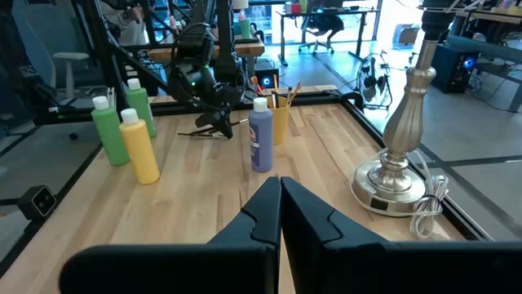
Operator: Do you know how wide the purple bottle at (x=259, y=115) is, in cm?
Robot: 4.6 centimetres.
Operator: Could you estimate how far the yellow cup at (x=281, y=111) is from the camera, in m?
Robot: 0.639 metres.
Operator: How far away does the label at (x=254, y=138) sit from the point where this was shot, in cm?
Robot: 55.6 centimetres.
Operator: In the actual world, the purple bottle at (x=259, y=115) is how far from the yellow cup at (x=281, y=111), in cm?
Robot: 12.6 centimetres.
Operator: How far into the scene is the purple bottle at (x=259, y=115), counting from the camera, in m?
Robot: 0.527 metres.
